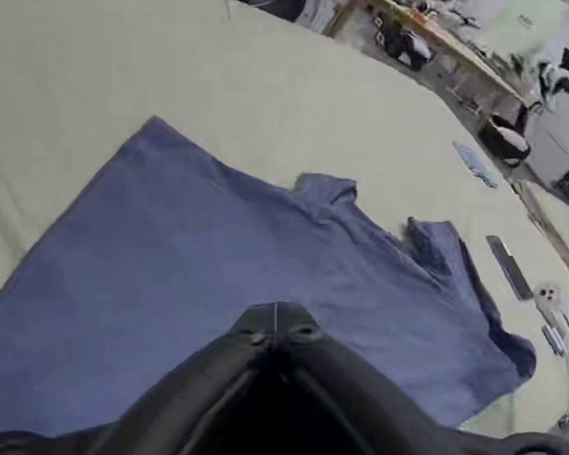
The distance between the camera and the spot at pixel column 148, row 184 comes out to 36 cm.
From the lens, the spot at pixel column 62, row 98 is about 36 cm away.
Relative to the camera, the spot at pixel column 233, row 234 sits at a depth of 39 cm.
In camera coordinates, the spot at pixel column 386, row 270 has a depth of 51 cm.
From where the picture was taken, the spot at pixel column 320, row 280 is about 43 cm away.
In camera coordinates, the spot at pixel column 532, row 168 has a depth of 444 cm.
